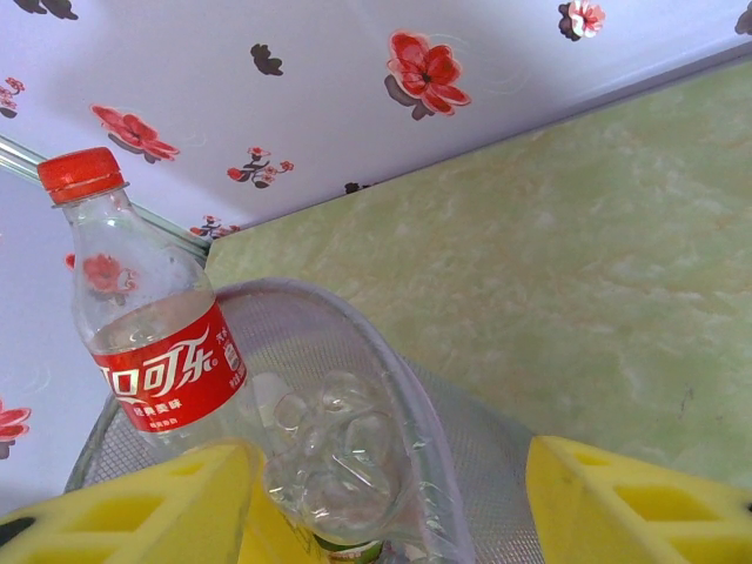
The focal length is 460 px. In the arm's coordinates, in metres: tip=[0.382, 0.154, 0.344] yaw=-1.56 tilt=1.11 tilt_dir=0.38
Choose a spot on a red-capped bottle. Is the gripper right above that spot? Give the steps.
Red-capped bottle: pixel (147, 314)
Where the gripper would land: (669, 525)
Error right in the picture: about -0.131 m
Error up in the picture: about 0.078 m
Picture right, in the arm's axes = (cos(yaw), sin(yaw)) = (cos(-1.56), sin(-1.56)) = (0.011, -1.000)
Picture up, in the arm's axes = (-sin(yaw), cos(yaw)) = (1.000, 0.011)
Move = error right * picture right + error up * picture up = -0.131 * (0.011, -1.000) + 0.078 * (1.000, 0.011) = (0.077, 0.132) m
New position = tip + move = (0.382, 0.154) + (0.077, 0.132) = (0.459, 0.286) m
Length of the move = sqrt(0.077^2 + 0.132^2) = 0.153 m
Lined up (within 0.02 m)? 0.153 >= 0.02, so no
